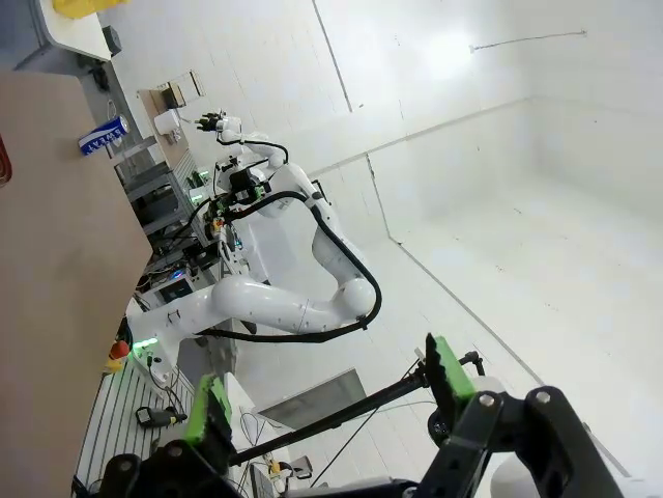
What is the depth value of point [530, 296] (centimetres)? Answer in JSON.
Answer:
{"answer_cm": 282.8}
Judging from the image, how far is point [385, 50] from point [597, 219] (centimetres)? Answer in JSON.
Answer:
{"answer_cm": 279.4}
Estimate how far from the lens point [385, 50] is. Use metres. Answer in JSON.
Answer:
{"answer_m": 3.399}
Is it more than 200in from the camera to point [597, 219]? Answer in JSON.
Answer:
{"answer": false}
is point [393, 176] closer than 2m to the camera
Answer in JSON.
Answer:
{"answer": false}
